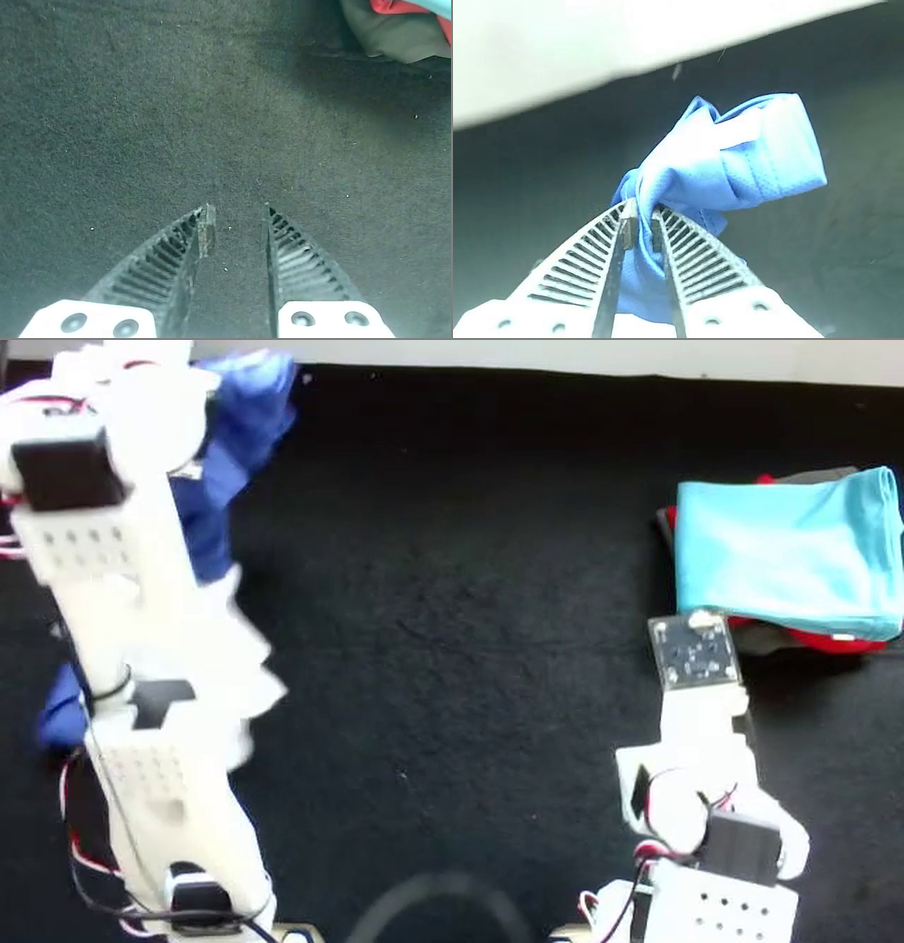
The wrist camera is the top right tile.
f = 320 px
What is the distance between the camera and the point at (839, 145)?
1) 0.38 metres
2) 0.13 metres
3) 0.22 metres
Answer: 1) 0.38 metres
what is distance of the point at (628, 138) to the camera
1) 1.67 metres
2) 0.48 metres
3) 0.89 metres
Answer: 2) 0.48 metres
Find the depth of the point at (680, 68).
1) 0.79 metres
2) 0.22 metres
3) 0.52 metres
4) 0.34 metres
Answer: 3) 0.52 metres
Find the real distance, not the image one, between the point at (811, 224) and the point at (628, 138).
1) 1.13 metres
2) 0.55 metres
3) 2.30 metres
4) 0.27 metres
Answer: 4) 0.27 metres
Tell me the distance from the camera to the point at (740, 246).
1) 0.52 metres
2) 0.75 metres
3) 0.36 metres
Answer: 3) 0.36 metres
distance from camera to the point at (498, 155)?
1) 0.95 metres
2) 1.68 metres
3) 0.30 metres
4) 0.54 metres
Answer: 4) 0.54 metres
